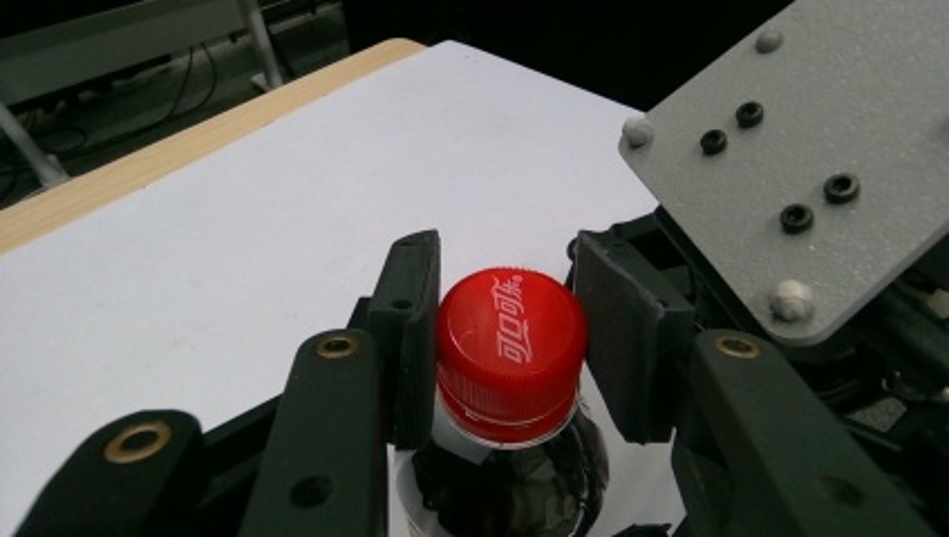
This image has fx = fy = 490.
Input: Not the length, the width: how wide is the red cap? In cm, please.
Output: The real-world width of the red cap is close to 2.8 cm.
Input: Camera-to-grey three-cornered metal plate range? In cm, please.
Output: Looking through the camera, the grey three-cornered metal plate is about 8.6 cm away.
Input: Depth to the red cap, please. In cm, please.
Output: The depth of the red cap is 9.8 cm.
